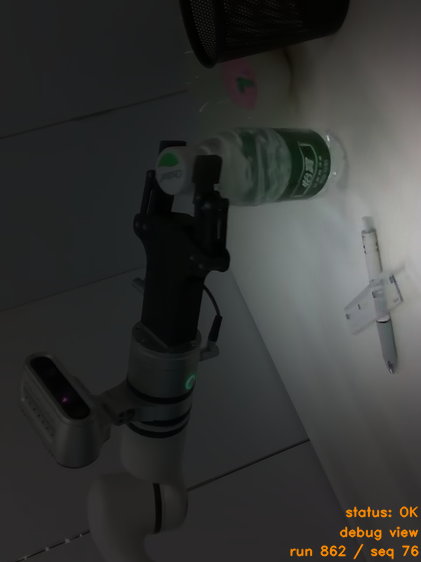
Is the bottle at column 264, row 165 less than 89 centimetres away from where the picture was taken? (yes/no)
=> Yes.
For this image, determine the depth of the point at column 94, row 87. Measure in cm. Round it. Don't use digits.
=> Sixty-three centimetres.
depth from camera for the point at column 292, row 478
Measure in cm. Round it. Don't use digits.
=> Eighty-four centimetres.
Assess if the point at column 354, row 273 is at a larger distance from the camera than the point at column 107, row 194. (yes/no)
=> No.
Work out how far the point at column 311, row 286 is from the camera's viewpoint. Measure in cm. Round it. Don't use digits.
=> Sixty-four centimetres.
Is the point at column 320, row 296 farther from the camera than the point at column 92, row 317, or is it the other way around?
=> The point at column 92, row 317.
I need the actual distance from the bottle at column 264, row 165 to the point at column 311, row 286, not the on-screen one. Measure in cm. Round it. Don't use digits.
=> Twenty-six centimetres.
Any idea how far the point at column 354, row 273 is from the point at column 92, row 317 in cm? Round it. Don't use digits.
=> Fifty-seven centimetres.
